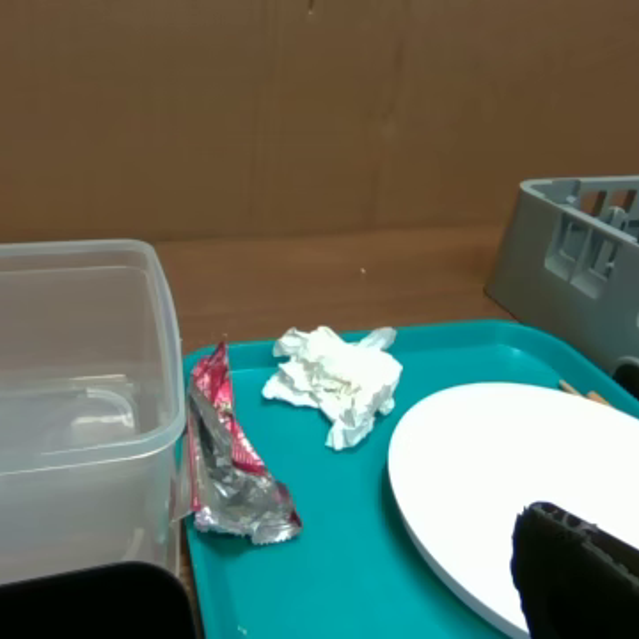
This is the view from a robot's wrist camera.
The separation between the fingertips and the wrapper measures 209 mm.
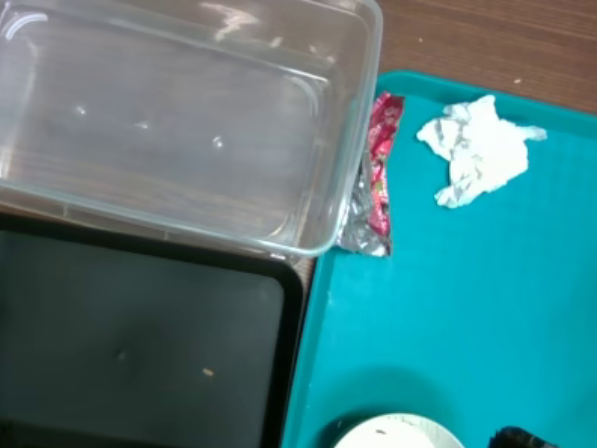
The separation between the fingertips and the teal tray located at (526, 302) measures 404 mm.
